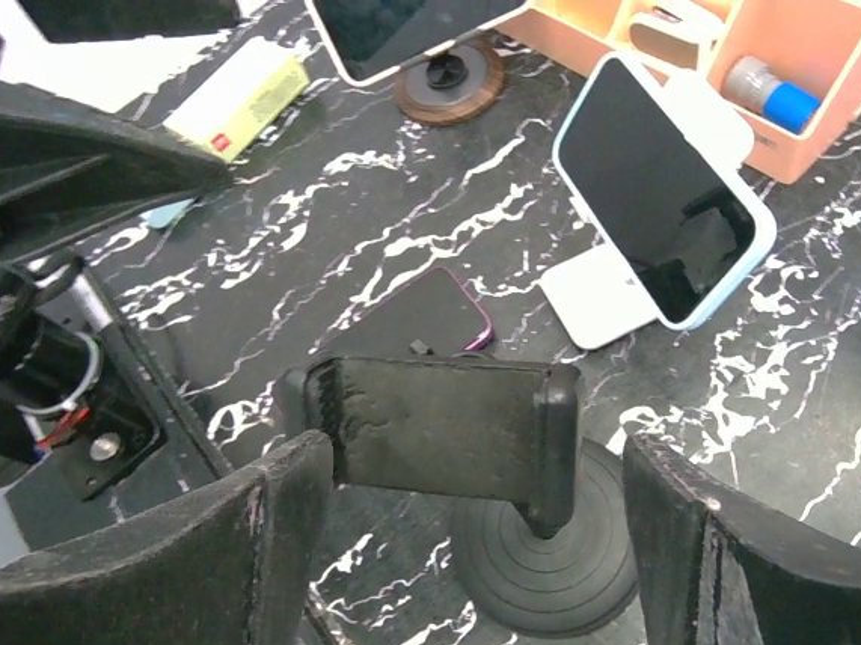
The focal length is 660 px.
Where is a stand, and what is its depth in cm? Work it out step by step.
Pixel: (451, 86)
Edges: (403, 112), (503, 62)
Size in pixels = √((503 - 403)² + (112 - 62)²) = 112 px
True size ≈ 9.1 cm
Distance = focal length · true size / size in pixels = 660 · 9.1 / 112 = 53.6 cm
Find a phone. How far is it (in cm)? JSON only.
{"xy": [673, 207], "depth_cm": 32.7}
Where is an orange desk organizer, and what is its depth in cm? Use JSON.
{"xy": [837, 45], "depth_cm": 39.7}
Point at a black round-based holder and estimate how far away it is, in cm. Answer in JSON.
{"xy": [456, 428], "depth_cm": 16.5}
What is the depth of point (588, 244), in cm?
44.5
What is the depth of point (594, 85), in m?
0.366
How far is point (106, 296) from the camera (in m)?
0.515
